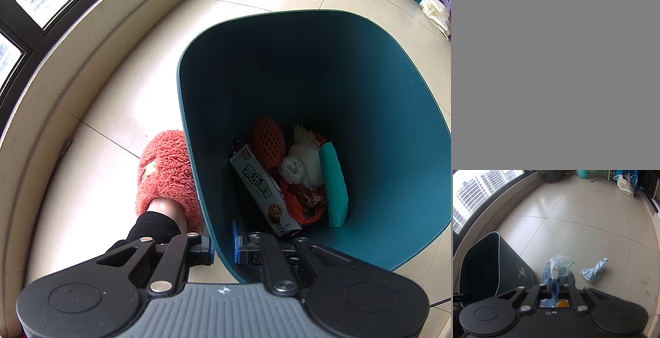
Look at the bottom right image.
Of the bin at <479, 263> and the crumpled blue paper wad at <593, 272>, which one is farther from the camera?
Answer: crumpled blue paper wad
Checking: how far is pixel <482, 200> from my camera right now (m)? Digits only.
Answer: 0.607
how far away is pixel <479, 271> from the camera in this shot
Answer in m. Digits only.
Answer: 0.319
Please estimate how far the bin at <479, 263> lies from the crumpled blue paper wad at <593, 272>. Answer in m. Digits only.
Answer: 0.501
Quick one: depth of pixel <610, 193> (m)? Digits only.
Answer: 0.720
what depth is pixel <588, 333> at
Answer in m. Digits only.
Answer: 0.036
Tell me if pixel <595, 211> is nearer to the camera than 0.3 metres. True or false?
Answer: False
